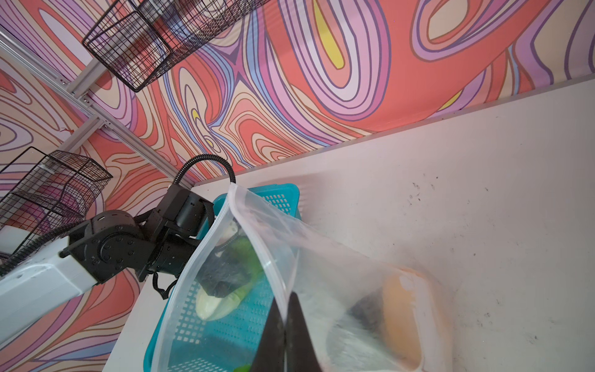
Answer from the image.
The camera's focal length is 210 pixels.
what depth is point x=515, y=249 at
Answer: 291 mm
Given point x=81, y=101 and point x=170, y=182, return the one farther from the camera.
Answer: point x=170, y=182
Which of point x=82, y=279 or point x=476, y=180 is the shorter distance from the camera?
Answer: point x=82, y=279
Between point x=447, y=150 and point x=170, y=182, how far is it?
Answer: 935 mm
Range to point x=447, y=150?
Answer: 421 mm
